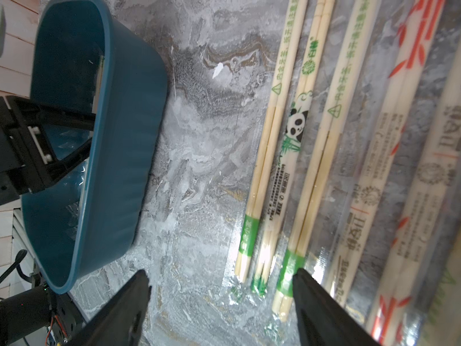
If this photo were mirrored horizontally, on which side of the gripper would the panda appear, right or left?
left

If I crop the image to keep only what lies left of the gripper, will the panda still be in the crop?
no

